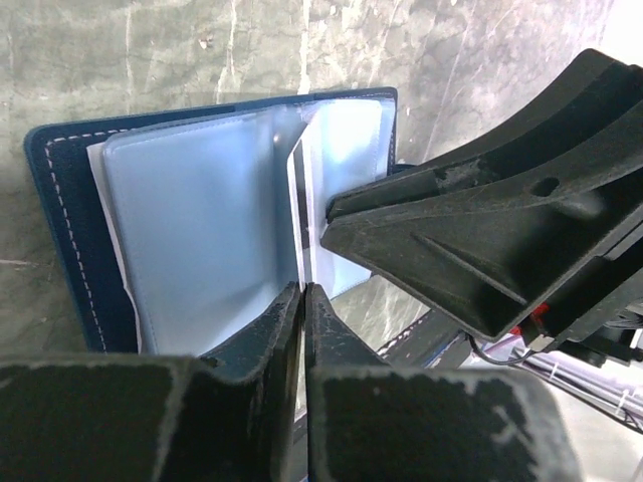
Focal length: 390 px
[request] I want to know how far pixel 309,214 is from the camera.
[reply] 15.0 cm.
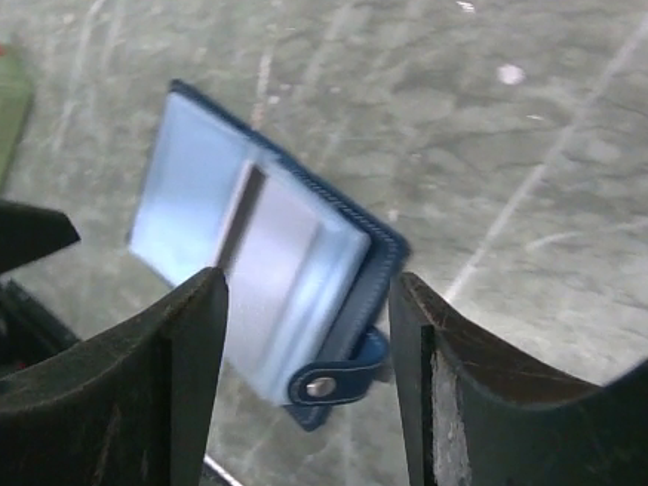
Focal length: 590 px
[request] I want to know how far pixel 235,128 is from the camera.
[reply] 27.9 cm.
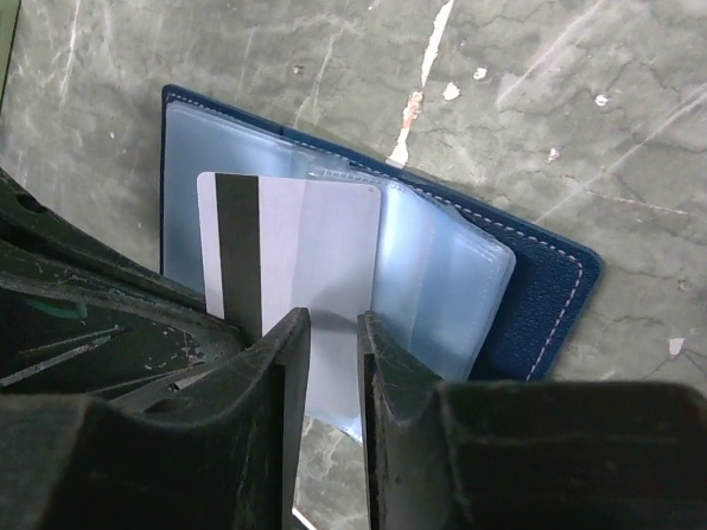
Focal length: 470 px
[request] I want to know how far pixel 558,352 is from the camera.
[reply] 12.1 cm.
